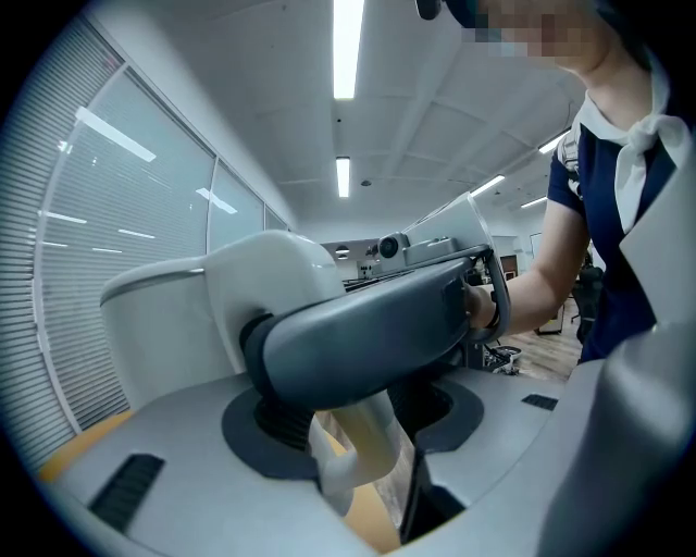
which nearer point (237, 205) vs point (274, 222): point (237, 205)
point (326, 235) to point (344, 186) dist (m): 1.54
depth of point (211, 208) (m): 1.06
point (211, 208) distance from point (274, 222) (m): 1.51
nearer the camera, point (344, 186) or point (245, 161): point (245, 161)
point (225, 183) z-depth (m): 1.22
